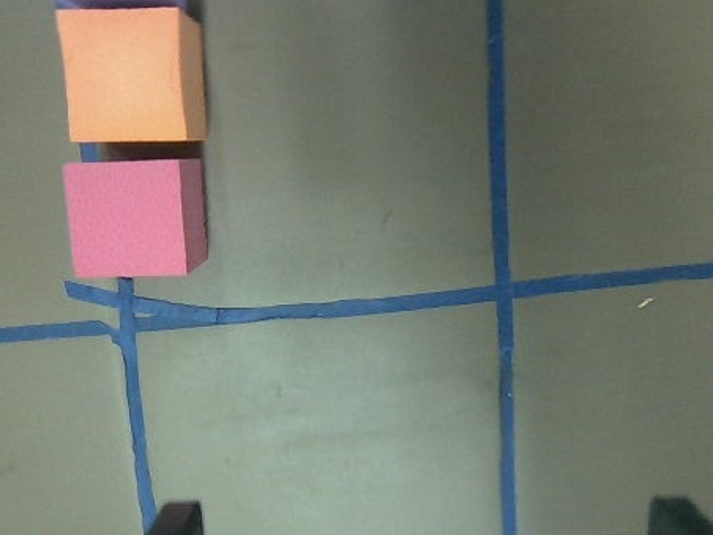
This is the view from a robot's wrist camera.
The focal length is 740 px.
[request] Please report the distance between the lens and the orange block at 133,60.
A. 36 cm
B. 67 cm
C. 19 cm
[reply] A.
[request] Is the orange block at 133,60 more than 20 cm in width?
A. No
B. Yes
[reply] A.
